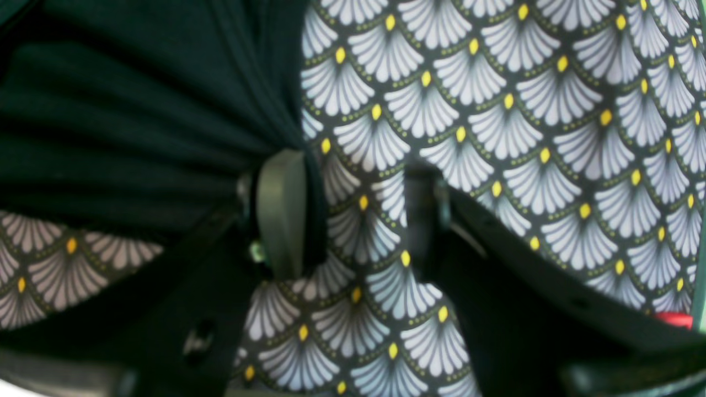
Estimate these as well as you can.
The T-shirt at x=111, y=110 appears at a camera distance of 4.4 in.
In camera coordinates, the surface at x=437, y=310 has a depth of 5.2 in.
The surface at x=437, y=310 and the T-shirt at x=111, y=110 sit about 6.0 in from each other.
The surface at x=43, y=265 has a depth from the camera of 4.7 in.
The range offset of the surface at x=84, y=58 beyond the surface at x=257, y=223 is 1.1 in.
From the viewpoint of this photo, the surface at x=307, y=135 is 5.2 in away.
